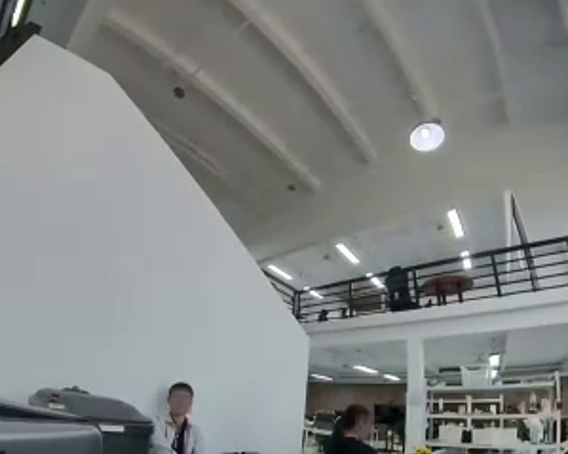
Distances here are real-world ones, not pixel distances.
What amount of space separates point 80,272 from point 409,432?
4.102 metres

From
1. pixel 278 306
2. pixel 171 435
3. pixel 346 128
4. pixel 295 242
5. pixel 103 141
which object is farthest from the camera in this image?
pixel 295 242

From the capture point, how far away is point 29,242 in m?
1.215

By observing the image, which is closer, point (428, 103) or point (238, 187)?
point (428, 103)

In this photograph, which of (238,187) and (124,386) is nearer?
(124,386)

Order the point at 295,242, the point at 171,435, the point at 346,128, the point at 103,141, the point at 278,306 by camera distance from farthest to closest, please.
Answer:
the point at 295,242 → the point at 346,128 → the point at 278,306 → the point at 103,141 → the point at 171,435

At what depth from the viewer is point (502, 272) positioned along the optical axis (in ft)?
12.342

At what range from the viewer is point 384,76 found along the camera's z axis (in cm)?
449.0

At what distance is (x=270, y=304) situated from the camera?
274.7 centimetres

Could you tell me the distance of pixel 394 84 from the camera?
4563 millimetres

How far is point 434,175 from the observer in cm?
503.7

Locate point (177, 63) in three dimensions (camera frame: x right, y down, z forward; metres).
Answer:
(-1.518, -2.582, 4.198)

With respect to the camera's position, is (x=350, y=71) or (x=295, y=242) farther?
(x=295, y=242)

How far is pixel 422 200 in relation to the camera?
5.037 m

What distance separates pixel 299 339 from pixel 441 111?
4299 millimetres

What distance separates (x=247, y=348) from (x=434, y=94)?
15.312 ft

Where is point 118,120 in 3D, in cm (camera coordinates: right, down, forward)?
(-122.2, -88.5, 204.4)

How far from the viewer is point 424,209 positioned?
4.967m

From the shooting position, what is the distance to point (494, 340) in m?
3.885

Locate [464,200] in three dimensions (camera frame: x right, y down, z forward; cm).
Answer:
(298.9, -57.3, 461.2)

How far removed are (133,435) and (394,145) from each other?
5838mm

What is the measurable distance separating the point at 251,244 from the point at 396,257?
3.599 m

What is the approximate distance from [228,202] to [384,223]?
347.5cm
